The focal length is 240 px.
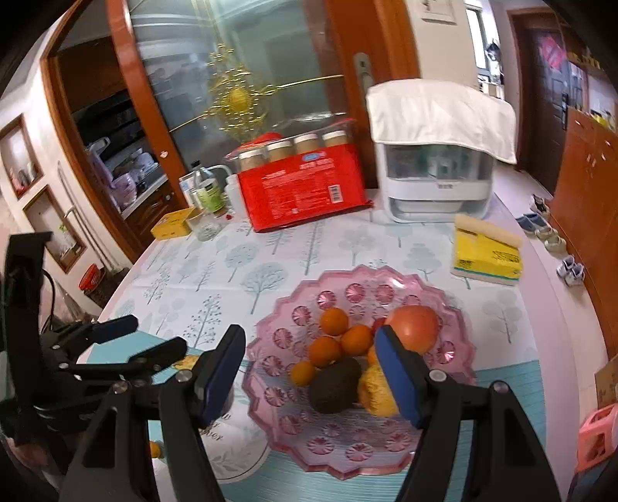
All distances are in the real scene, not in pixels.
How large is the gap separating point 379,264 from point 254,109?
0.538 meters

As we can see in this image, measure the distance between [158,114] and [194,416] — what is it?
2.942 ft

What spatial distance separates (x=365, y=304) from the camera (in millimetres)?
337

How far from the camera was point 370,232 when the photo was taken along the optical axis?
49.3 centimetres

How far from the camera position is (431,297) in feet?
0.922

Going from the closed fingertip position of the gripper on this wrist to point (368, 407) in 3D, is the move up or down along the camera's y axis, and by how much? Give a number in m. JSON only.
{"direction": "down", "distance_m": 0.119}

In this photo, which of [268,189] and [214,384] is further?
[268,189]

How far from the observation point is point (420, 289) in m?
0.296

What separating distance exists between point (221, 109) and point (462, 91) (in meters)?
0.634

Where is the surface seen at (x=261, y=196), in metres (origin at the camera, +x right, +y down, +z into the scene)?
(-0.112, -0.160, 0.522)

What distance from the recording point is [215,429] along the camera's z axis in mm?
268

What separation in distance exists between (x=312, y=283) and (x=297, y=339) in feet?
0.272

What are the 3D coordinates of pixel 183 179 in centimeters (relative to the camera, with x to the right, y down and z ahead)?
(-45.1, -30.7, 71.6)

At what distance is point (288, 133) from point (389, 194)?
14.08 inches

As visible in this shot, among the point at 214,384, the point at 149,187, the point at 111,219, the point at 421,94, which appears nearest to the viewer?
the point at 214,384

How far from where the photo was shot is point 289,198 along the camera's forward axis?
0.524 meters

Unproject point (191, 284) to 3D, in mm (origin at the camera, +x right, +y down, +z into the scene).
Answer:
(-281, 44, 511)

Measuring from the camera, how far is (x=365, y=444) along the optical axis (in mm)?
196

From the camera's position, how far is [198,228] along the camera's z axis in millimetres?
609

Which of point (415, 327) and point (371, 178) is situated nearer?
point (415, 327)

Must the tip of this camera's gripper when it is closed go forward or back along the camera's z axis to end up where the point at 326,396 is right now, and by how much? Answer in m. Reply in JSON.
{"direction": "forward", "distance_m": 0.109}

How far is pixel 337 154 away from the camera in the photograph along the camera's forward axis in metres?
0.485

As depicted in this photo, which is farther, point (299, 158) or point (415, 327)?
point (299, 158)

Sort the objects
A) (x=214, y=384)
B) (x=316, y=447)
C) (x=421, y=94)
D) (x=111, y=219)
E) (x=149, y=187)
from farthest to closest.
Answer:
(x=149, y=187)
(x=111, y=219)
(x=421, y=94)
(x=316, y=447)
(x=214, y=384)

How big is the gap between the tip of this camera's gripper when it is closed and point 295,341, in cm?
20.3

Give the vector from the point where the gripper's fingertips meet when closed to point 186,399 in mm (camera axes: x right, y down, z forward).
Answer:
(-43, 9, -67)

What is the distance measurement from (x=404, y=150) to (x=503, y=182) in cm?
47.7
